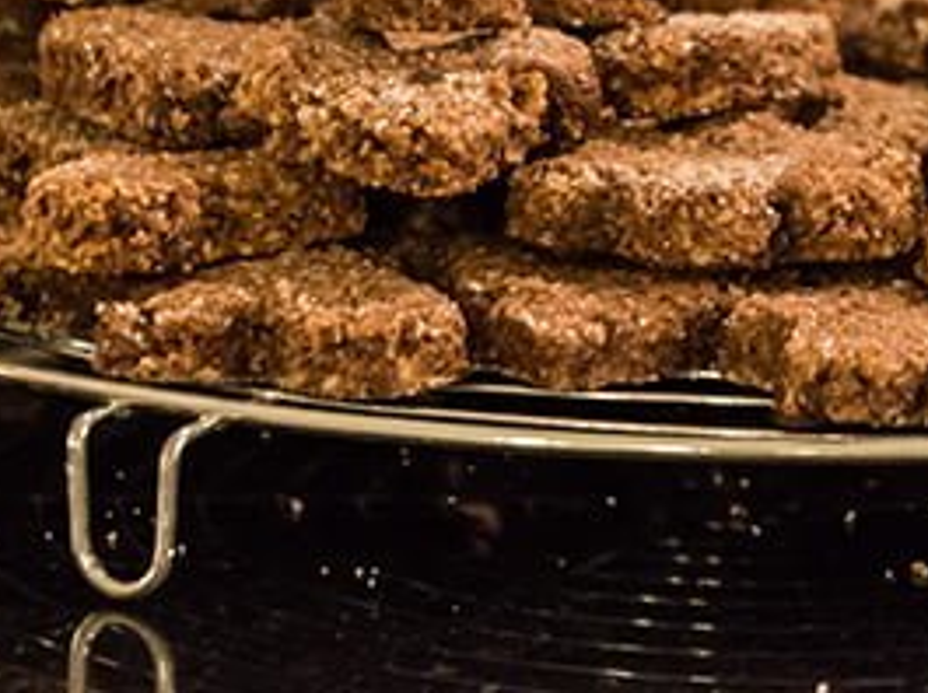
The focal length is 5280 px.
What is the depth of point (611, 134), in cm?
73.9
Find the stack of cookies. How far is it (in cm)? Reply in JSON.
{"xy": [716, 166], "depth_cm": 72.2}
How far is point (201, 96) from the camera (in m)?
0.731
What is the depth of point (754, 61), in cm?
74.5
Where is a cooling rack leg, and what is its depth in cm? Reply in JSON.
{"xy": [159, 505], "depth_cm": 69.3}
